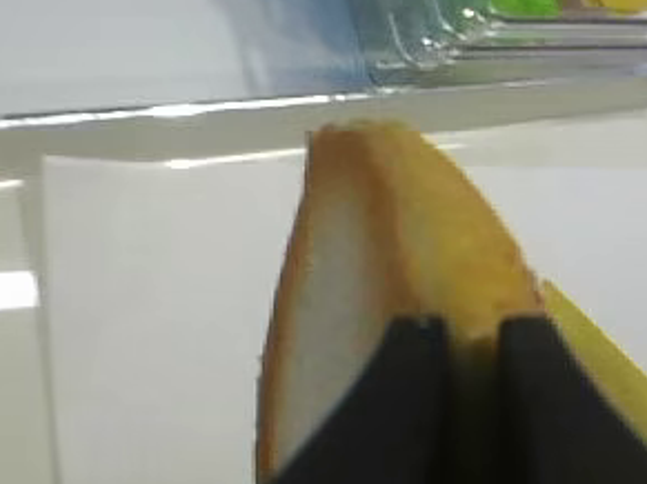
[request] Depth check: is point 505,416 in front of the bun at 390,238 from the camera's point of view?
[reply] Yes.
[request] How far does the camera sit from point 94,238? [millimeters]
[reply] Approximately 322 millimeters.
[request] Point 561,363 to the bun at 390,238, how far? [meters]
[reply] Approximately 0.032 meters.
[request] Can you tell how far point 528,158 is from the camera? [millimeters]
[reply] Approximately 438 millimeters.
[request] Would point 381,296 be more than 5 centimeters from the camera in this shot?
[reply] Yes.
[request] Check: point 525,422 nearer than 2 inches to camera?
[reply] No.
